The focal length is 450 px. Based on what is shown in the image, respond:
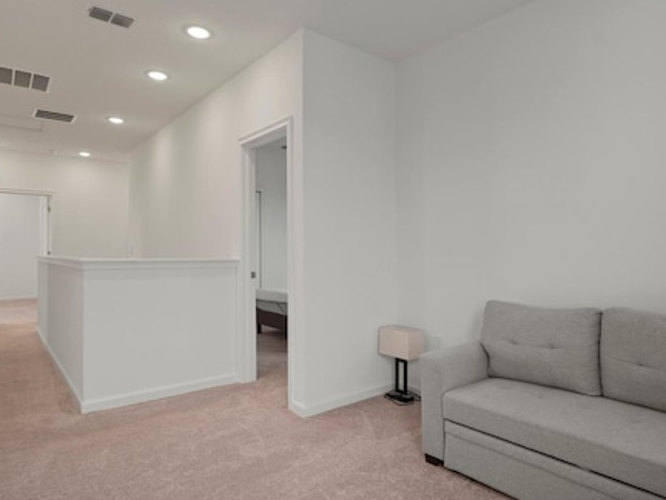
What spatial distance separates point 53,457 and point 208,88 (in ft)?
11.4

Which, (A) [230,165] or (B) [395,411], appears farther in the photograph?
(A) [230,165]

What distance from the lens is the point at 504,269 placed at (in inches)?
118

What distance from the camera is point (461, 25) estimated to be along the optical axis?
10.5 ft

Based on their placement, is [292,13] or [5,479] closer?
[5,479]

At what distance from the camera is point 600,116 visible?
2501 mm

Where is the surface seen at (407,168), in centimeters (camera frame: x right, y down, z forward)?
(64, -68, 372)

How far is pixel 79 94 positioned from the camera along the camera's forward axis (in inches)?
197

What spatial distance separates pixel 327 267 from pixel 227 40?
77.8 inches

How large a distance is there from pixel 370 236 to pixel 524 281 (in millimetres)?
1295

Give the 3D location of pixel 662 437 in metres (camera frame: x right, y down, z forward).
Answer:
(1.33, 0.75, 1.70)

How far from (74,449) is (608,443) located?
116 inches

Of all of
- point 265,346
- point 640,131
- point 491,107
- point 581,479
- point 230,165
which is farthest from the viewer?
point 265,346

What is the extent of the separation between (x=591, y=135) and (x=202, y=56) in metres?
3.15

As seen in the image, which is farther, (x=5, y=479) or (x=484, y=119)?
(x=484, y=119)

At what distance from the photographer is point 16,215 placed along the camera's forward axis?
11829 millimetres

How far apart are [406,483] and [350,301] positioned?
4.96ft

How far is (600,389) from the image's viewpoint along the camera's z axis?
221cm

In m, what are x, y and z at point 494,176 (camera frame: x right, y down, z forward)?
(1.15, -0.52, 3.07)

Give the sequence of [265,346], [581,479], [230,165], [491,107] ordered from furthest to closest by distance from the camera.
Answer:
[265,346] → [230,165] → [491,107] → [581,479]

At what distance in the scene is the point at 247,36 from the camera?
139 inches

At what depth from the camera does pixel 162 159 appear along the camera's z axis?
6.24 m

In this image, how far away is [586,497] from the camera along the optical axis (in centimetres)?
178
